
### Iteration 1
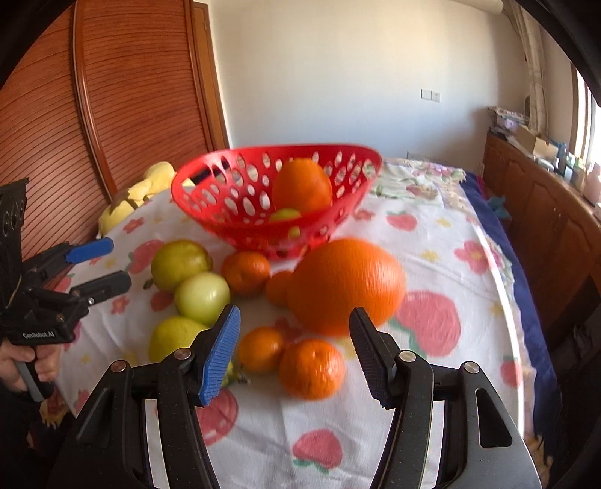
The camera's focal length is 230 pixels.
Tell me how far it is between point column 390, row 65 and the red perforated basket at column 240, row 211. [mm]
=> About 1913 mm.
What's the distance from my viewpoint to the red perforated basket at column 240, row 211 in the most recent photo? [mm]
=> About 335 mm.

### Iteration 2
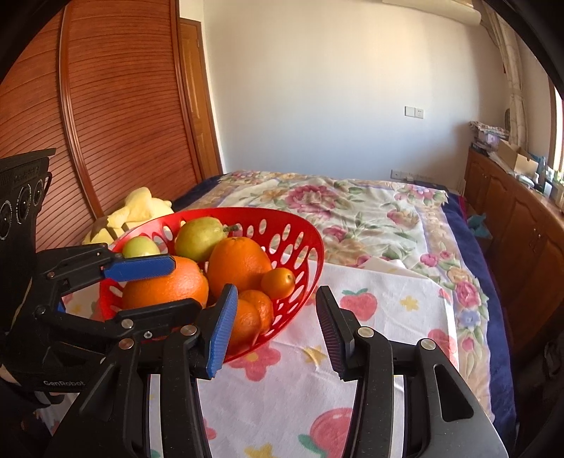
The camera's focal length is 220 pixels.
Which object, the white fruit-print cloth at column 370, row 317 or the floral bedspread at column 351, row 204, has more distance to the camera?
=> The floral bedspread.
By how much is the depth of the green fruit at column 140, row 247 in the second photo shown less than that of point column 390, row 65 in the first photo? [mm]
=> 1085 mm.
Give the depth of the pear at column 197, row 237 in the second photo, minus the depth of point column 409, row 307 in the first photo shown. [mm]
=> 46 mm.
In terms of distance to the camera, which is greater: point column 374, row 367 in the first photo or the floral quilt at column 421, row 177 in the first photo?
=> The floral quilt at column 421, row 177 in the first photo.
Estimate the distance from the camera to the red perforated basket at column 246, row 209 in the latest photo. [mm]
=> About 296 mm.
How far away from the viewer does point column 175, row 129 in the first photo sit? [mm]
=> About 938 mm.
